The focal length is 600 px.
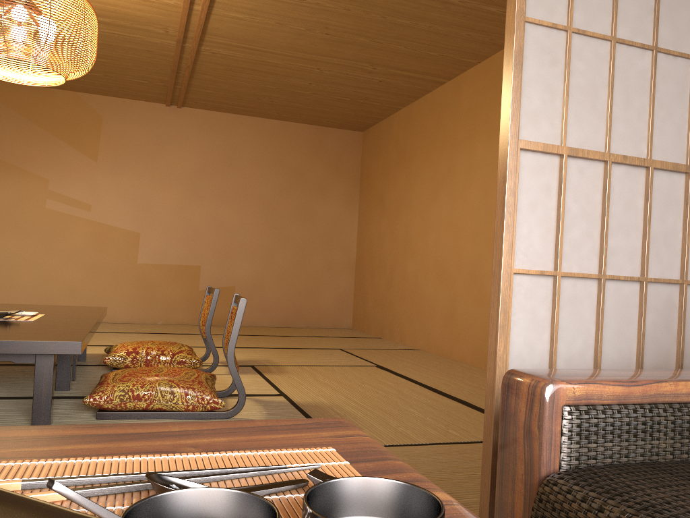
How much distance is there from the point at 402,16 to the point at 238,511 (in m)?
4.30

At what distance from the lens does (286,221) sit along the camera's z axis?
727 cm

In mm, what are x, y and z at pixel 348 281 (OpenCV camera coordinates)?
(47, 134, 7542)

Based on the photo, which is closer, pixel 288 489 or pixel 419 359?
pixel 288 489

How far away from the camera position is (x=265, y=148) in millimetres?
7181

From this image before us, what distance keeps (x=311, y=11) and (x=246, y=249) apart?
11.3ft

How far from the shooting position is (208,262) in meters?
6.98

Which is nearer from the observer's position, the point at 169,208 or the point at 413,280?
the point at 413,280

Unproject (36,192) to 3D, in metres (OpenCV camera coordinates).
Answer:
(-3.29, -0.84, 6.38)

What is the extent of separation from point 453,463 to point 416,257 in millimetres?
3821

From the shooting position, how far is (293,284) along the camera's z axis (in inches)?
288

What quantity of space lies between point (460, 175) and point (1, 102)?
4825 millimetres

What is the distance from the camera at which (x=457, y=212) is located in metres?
5.19

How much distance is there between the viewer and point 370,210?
23.6ft

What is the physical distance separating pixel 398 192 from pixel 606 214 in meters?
5.00

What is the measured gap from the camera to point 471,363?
4844 millimetres

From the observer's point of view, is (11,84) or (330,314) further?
(330,314)

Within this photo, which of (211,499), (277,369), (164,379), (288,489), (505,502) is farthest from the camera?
(277,369)

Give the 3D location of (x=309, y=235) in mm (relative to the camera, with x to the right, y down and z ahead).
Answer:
(-436, -434, 7369)

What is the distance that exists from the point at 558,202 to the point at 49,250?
6.21 m

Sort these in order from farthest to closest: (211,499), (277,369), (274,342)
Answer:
(274,342) > (277,369) > (211,499)

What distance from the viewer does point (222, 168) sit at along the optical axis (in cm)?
701

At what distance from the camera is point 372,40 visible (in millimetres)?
4624
